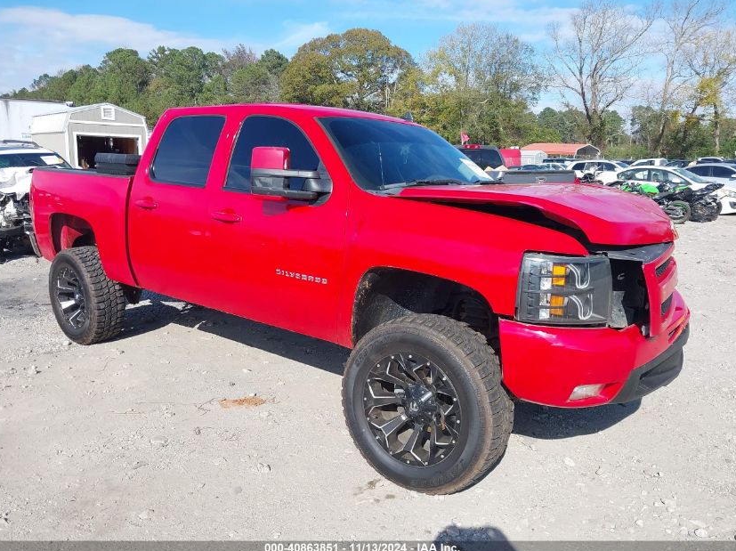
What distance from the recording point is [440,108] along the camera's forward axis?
4425cm

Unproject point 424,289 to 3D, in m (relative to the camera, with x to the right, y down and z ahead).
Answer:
(0.34, 0.09, 3.58)

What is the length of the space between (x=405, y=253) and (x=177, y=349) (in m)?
3.05

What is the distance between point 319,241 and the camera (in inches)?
138

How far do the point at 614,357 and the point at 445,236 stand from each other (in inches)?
38.8

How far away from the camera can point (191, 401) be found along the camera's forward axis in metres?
4.31

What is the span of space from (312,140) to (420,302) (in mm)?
1212

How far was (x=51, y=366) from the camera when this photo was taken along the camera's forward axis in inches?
194

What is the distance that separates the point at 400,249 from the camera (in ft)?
10.3

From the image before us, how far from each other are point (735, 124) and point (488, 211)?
58.2m

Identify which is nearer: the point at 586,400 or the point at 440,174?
the point at 586,400

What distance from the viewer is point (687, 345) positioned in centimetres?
551

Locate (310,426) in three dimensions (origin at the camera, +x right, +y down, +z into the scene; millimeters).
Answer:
(-381, 996, 3932)

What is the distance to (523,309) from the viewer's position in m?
2.78

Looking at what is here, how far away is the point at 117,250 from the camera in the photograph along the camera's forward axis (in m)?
4.81

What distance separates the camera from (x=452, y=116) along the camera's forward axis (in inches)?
1772

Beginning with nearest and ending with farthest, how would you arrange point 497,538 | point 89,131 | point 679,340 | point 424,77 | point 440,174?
point 497,538 → point 679,340 → point 440,174 → point 89,131 → point 424,77

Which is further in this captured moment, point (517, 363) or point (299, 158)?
point (299, 158)

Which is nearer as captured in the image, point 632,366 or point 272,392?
point 632,366

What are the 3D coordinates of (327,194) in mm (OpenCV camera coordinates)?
(-236, -477, 3516)

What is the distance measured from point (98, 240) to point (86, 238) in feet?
2.96

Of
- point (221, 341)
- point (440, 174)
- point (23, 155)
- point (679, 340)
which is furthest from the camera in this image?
point (23, 155)

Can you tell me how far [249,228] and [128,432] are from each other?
152 cm
